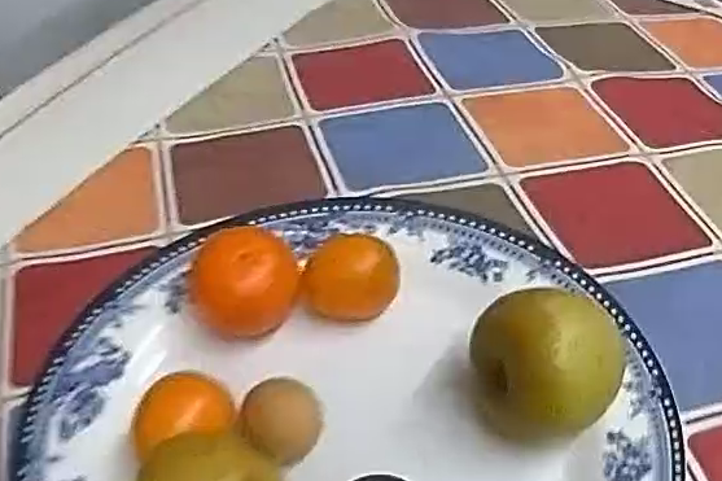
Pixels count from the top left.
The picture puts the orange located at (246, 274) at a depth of 0.270m.
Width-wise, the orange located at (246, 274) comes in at 0.038m.
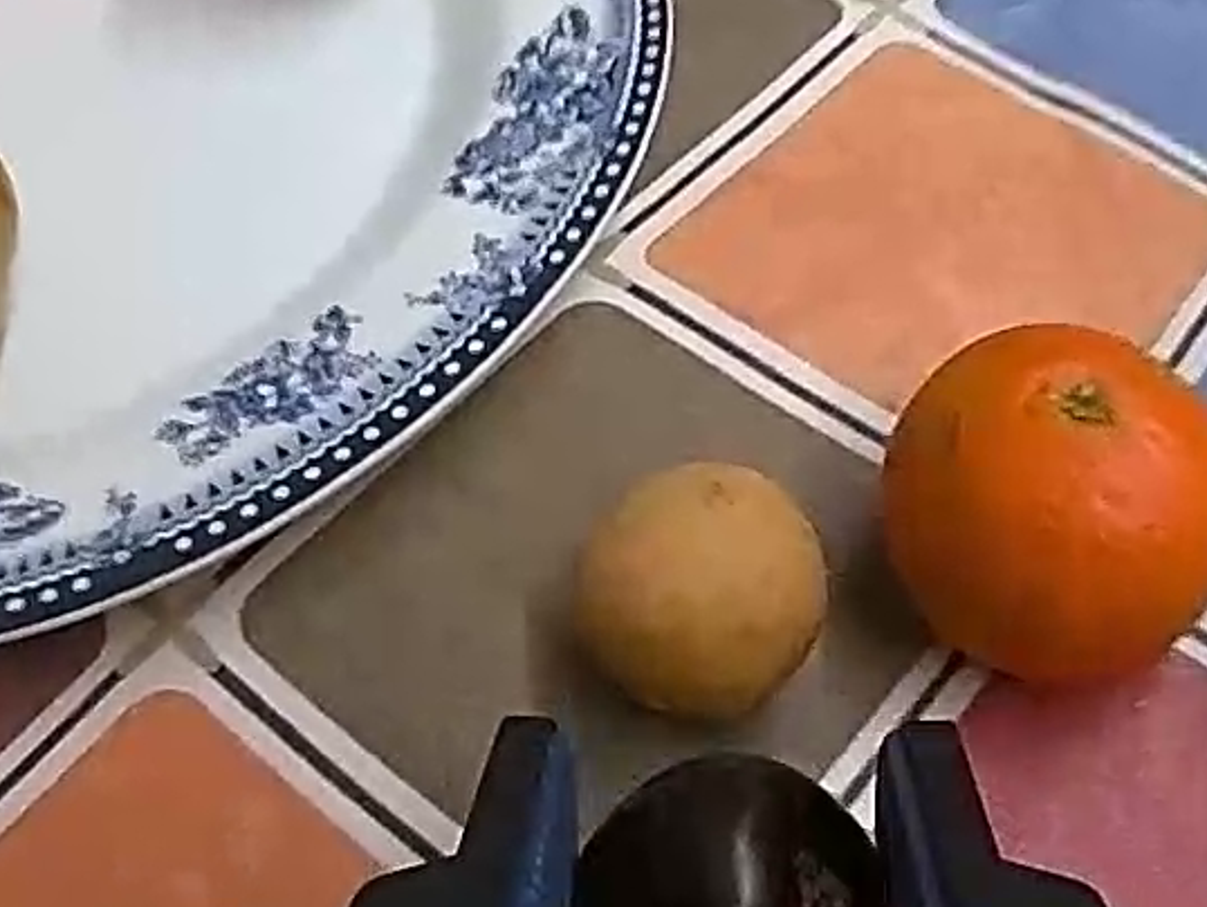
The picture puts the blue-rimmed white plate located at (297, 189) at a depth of 0.195m.
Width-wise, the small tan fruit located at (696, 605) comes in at 0.027m.
